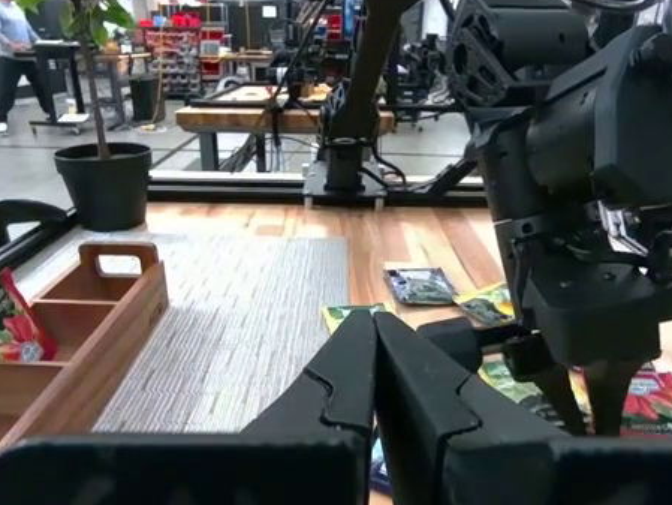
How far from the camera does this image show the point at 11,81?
181.68 inches

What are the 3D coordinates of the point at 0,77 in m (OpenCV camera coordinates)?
(-3.263, -1.704, 4.663)

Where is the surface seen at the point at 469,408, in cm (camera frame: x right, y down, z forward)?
(1.8, 2.1, 6.4)

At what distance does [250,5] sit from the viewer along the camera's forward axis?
4150 millimetres

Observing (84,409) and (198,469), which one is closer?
(198,469)

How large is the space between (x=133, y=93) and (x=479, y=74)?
468.1cm

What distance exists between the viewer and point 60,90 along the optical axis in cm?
506.8

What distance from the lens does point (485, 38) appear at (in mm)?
291

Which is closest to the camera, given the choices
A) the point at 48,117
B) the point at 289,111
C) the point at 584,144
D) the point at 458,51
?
the point at 584,144

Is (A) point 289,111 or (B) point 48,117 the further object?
(B) point 48,117

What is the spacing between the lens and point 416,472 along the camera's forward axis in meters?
0.07

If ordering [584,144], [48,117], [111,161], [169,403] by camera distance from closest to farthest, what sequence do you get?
[584,144] < [169,403] < [111,161] < [48,117]

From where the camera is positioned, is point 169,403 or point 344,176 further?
point 344,176

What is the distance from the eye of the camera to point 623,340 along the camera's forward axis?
0.775 ft

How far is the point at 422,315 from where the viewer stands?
1.497ft

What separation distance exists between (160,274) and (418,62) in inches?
67.74

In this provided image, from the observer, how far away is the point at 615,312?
23.2 cm

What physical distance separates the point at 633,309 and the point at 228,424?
0.814 feet

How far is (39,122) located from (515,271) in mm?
5820

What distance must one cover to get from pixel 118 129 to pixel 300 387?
4.74m

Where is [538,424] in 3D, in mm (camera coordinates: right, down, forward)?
(26, 22, 62)

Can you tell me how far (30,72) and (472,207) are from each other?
17.420 ft

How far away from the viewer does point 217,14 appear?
4209 millimetres
